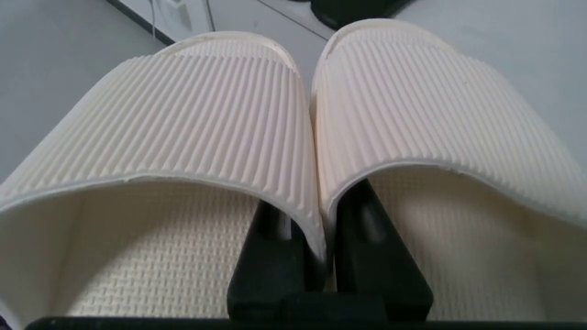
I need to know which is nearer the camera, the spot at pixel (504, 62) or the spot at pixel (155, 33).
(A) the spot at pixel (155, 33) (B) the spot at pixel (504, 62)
(B) the spot at pixel (504, 62)
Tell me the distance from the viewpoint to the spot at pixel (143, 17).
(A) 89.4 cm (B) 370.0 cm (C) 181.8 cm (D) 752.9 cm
(A) 89.4 cm
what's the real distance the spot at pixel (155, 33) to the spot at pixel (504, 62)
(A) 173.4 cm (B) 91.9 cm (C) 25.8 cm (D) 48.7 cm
(B) 91.9 cm
